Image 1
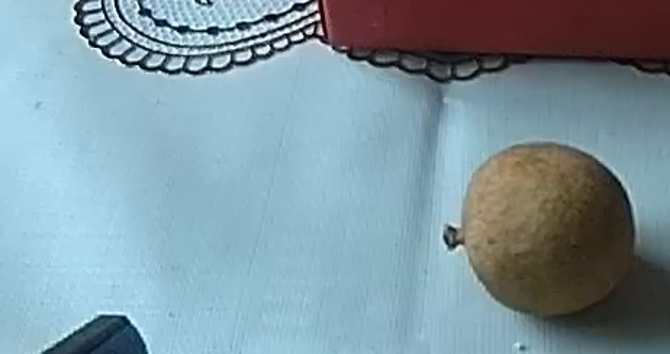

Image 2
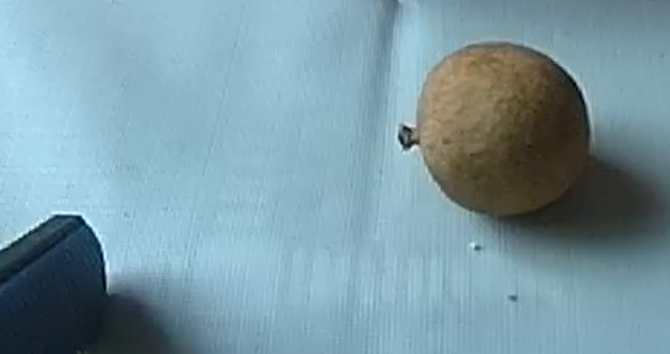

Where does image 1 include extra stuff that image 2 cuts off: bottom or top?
Top
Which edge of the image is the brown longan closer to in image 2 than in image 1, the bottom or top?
Top
